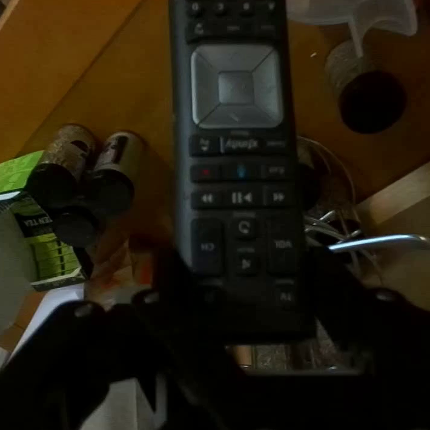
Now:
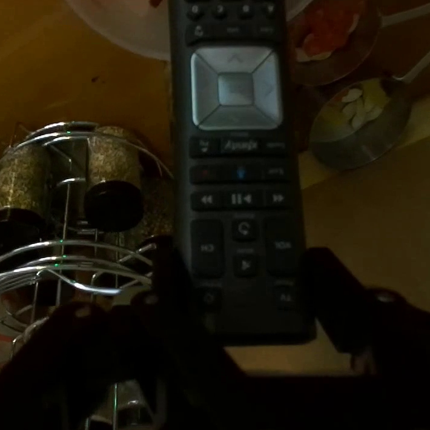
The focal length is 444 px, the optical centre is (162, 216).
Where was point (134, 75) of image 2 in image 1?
[295, 79]
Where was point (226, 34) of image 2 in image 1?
moved
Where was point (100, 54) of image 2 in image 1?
hidden
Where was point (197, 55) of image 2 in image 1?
moved
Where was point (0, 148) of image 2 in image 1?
hidden
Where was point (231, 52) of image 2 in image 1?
moved
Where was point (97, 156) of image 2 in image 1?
hidden
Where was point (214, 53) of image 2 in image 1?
moved
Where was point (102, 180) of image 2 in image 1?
hidden
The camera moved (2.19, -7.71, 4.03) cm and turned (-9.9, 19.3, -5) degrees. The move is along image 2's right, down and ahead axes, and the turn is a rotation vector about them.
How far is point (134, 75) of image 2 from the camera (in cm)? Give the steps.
Same point in image 1: (295, 79)
Lens distortion: small
With the camera's turn undone = (295, 79) rotated by (9.9, -19.3, 5) degrees = (160, 4)
Shift in y = 4 - 75 = -71 px
Pixels from centre = 4 - 216 = -212 px
Depth = (focal length * move down - pixels from centre * move ahead) / shift = (444 * (-7.71) - (-212) * 4.03) / (-71) = (-3423.24 - (-854.36)) / (-71) = -2568.88 / (-71) = 36.2 cm
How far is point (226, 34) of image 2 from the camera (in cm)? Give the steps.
Same point in image 1: it moved, so can't triangulate
Depth ≈ 17.3 cm
